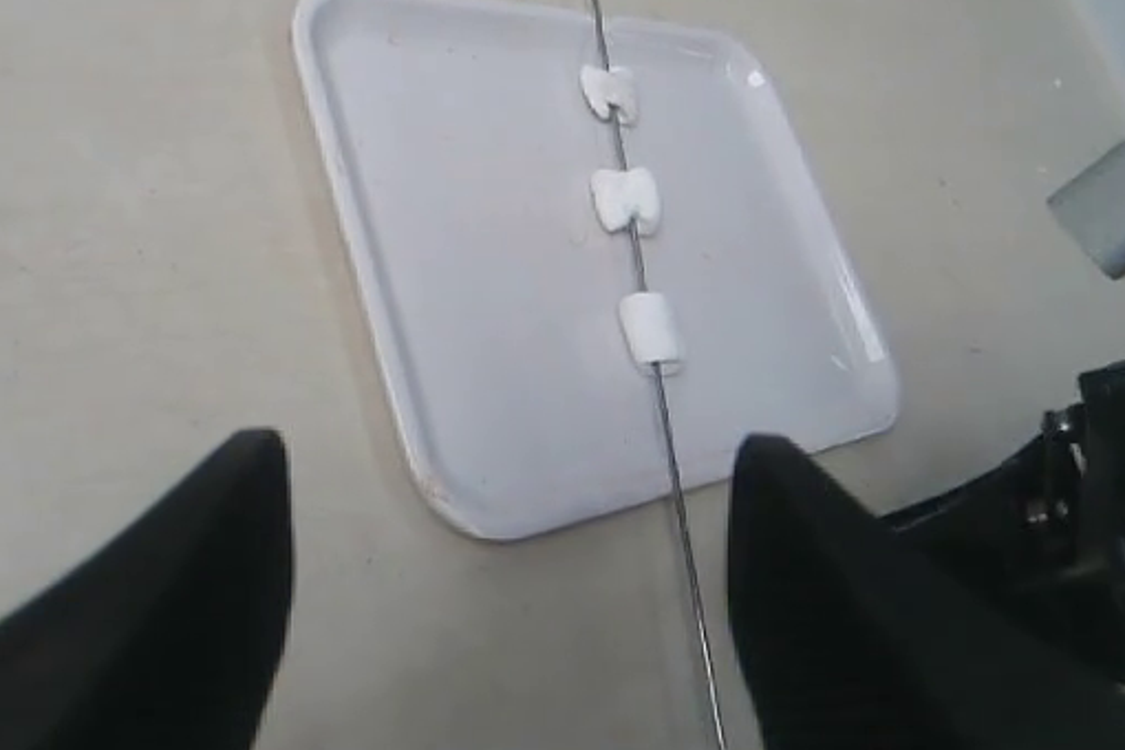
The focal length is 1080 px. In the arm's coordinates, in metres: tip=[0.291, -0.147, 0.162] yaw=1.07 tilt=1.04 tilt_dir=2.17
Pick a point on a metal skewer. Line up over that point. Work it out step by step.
Metal skewer: pixel (687, 556)
Where the gripper would land: (33, 669)
Offset right in the picture ≈ 0.199 m
Offset up in the picture ≈ 0.049 m
Picture right, in the arm's axes = (cos(yaw), sin(yaw)) = (cos(1.07), sin(1.07)) = (0.480, 0.877)
Picture up, in the arm's axes = (-sin(yaw), cos(yaw)) = (-0.877, 0.480)
Move = offset right × picture right + offset up × picture up = 0.199 × (0.480, 0.877) + 0.049 × (-0.877, 0.480) = (0.053, 0.198) m
Goal = tip + move = (0.291, -0.147) + (0.053, 0.198) = (0.344, 0.051) m
Length of the move = √(0.053² + 0.198²) = 0.205 m
Already lined up (within 0.02 m)? 0.205 ≥ 0.02, so no
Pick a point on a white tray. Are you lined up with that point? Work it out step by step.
White tray: pixel (466, 245)
Where the gripper would land: (33, 669)
Offset right in the picture ≈ 0.112 m
Offset up in the picture ≈ 0.140 m
Picture right, in the arm's axes = (cos(yaw), sin(yaw)) = (cos(1.07), sin(1.07)) = (0.480, 0.877)
Picture up, in the arm's axes = (-sin(yaw), cos(yaw)) = (-0.877, 0.480)
Move = offset right × picture right + offset up × picture up = 0.112 × (0.480, 0.877) + 0.140 × (-0.877, 0.480) = (-0.069, 0.165) m
Goal = tip + move = (0.291, -0.147) + (-0.069, 0.165) = (0.222, 0.018) m
Length of the move = √((-0.069)² + 0.165²) = 0.179 m
Lined up (within 0.02 m)? 0.179 ≥ 0.02, so no
